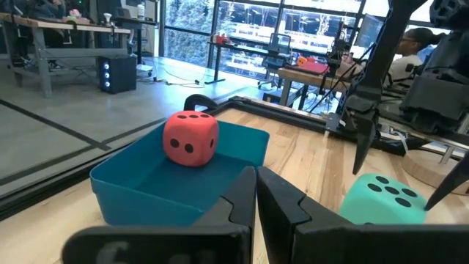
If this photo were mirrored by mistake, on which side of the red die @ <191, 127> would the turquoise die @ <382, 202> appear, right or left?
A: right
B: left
B
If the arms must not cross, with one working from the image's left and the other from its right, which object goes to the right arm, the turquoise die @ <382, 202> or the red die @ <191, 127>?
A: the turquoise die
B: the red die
A
